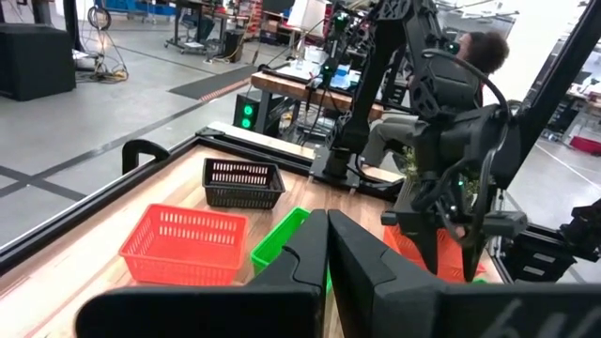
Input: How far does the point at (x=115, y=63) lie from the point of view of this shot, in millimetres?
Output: 4147 millimetres
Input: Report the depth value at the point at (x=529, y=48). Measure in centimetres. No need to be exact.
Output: 388 centimetres
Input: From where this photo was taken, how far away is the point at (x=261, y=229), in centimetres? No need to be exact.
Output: 56 centimetres
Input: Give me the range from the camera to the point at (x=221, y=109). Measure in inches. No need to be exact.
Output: 143 inches
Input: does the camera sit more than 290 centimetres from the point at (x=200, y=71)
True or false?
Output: true
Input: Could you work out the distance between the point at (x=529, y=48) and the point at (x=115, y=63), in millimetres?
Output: 5507 millimetres
